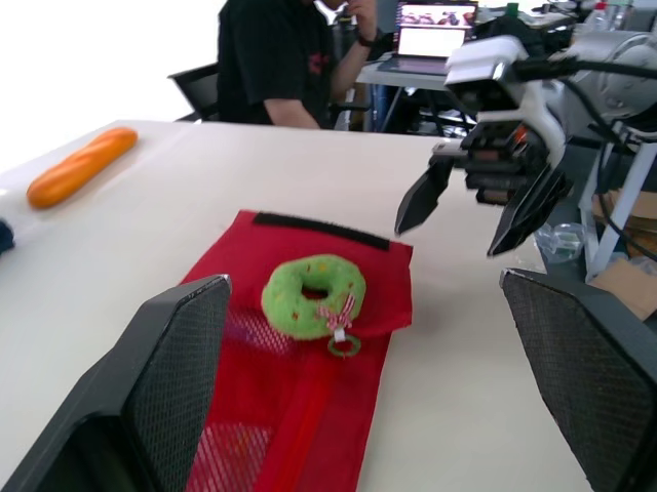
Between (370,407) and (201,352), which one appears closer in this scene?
(201,352)

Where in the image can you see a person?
(271,62)

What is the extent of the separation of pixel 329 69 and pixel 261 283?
37.58 inches

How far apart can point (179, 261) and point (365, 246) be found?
0.197 metres

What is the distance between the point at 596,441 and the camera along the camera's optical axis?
68 mm

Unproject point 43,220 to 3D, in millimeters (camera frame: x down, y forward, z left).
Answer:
(-35, 499, 363)

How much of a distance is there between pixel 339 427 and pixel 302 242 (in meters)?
0.180

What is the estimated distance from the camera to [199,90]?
1057 millimetres

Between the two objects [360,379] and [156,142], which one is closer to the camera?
[360,379]

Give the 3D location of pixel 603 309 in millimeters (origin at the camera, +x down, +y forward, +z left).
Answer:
(10, 68, -46)

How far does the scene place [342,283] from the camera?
29.3 cm

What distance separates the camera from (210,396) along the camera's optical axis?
8.6cm

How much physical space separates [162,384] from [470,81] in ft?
0.860

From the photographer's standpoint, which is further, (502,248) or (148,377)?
(502,248)

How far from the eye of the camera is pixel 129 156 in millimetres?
662

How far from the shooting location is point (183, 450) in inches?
2.75

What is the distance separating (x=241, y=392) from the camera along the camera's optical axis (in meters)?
0.276

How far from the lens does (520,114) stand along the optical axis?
28.1 cm
